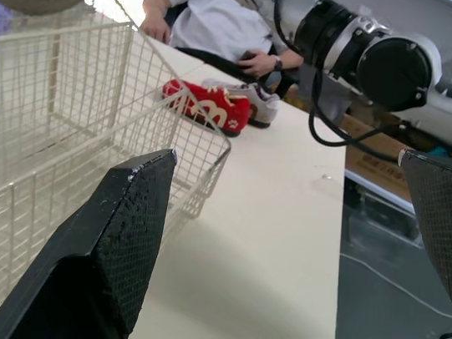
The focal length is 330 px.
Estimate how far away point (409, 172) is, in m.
0.10
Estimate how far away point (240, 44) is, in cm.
119.5
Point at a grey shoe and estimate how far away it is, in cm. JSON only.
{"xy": [264, 104], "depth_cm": 63.4}
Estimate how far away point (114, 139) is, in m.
0.39
